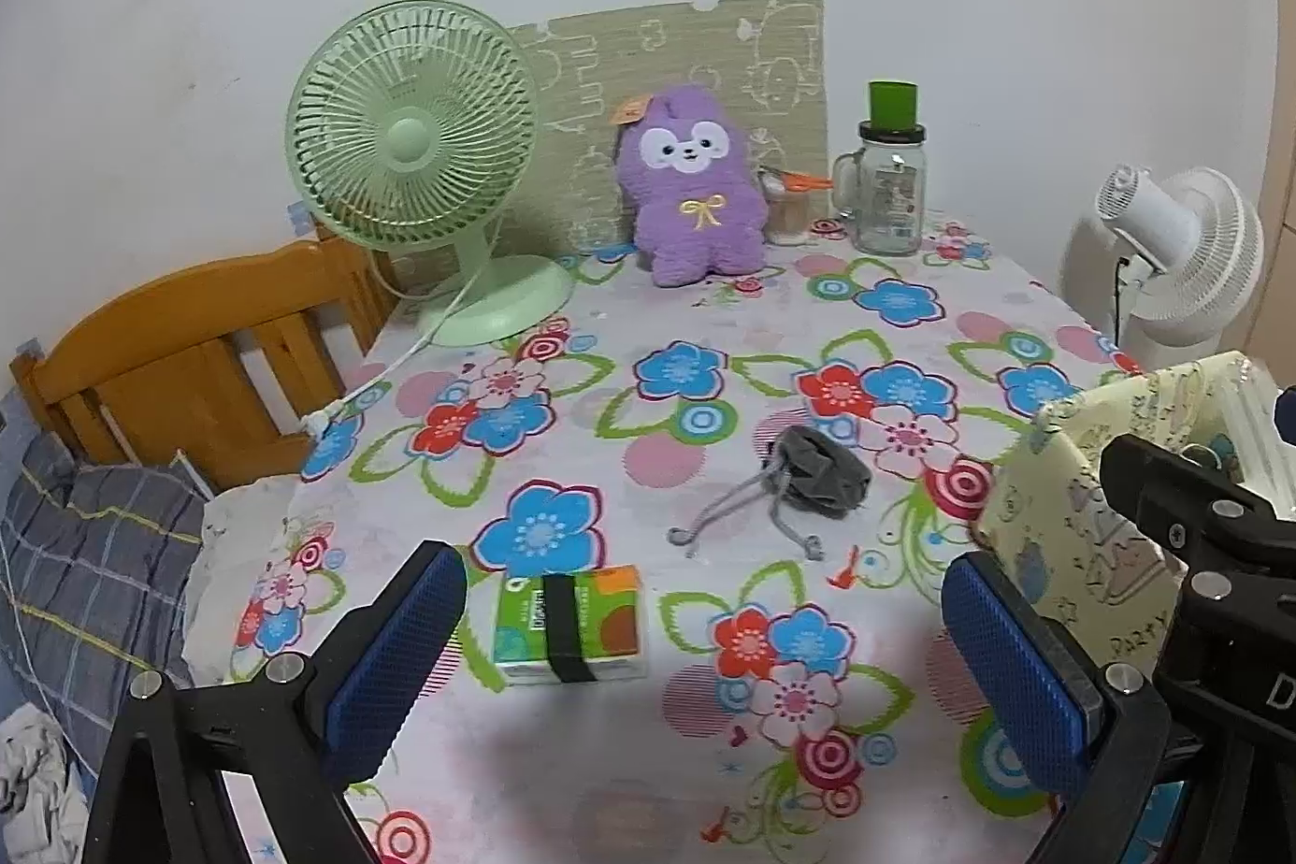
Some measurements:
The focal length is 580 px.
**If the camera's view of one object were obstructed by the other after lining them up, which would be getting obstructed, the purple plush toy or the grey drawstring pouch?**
The purple plush toy

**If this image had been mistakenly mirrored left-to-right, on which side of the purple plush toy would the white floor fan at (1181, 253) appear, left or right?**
Left

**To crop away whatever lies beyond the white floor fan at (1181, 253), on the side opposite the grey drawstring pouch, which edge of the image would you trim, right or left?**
Right

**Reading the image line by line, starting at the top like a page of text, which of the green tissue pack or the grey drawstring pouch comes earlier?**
The grey drawstring pouch

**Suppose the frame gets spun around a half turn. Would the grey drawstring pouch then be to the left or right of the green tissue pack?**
Left

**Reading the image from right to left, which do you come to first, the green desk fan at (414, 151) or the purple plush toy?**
The purple plush toy

